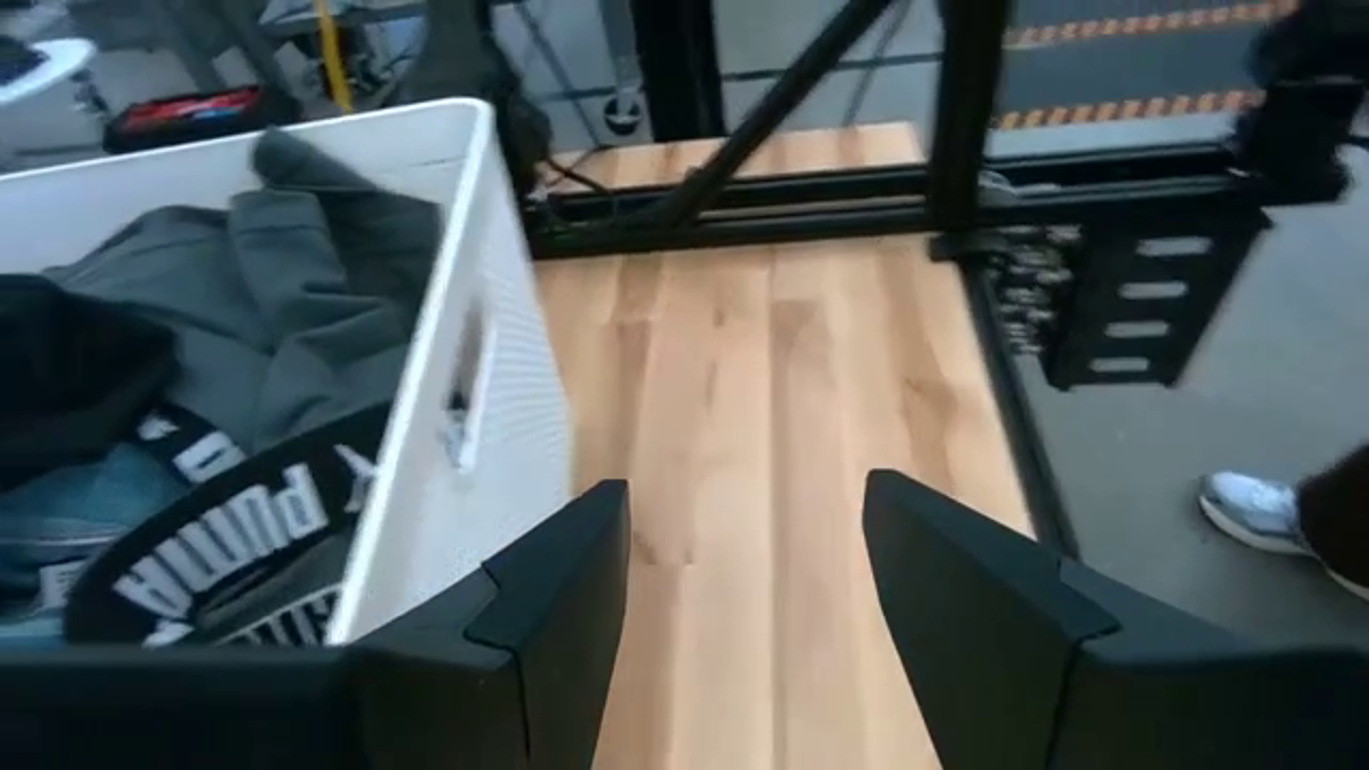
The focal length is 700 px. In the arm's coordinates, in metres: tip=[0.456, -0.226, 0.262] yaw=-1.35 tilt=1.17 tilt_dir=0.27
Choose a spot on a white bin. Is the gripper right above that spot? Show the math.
White bin: pixel (463, 321)
Where the gripper would land: below the image
Error right in the image ≈ -0.112 m
Error up in the image ≈ 0.157 m
Image right, in the arm's axes = (cos(yaw), sin(yaw)) = (cos(-1.35), sin(-1.35)) = (0.219, -0.976)
Image up, in the arm's axes = (-sin(yaw), cos(yaw)) = (0.976, 0.219)
Move = error right × image right + error up × image up = -0.112 × (0.219, -0.976) + 0.157 × (0.976, 0.219) = (0.129, 0.144) m
Goal = tip + move = (0.456, -0.226) + (0.129, 0.144) = (0.585, -0.082) m
Distance to move = √(0.129² + 0.144²) = 0.193 m
Lined up (within 0.02 m)? 0.193 ≥ 0.02, so no
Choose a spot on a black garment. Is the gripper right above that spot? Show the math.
Black garment: pixel (204, 550)
Where the gripper would land: below the image
Error right in the image ≈ -0.230 m
Error up in the image ≈ 0.096 m
Image right, in the arm's axes = (cos(yaw), sin(yaw)) = (cos(-1.35), sin(-1.35)) = (0.219, -0.976)
Image up, in the arm's axes = (-sin(yaw), cos(yaw)) = (0.976, 0.219)
Move = error right × image right + error up × image up = -0.230 × (0.219, -0.976) + 0.096 × (0.976, 0.219) = (0.043, 0.246) m
Goal = tip + move = (0.456, -0.226) + (0.043, 0.246) = (0.499, 0.020) m
Distance to move = √(0.043² + 0.246²) = 0.250 m
Lined up (within 0.02 m)? 0.250 ≥ 0.02, so no
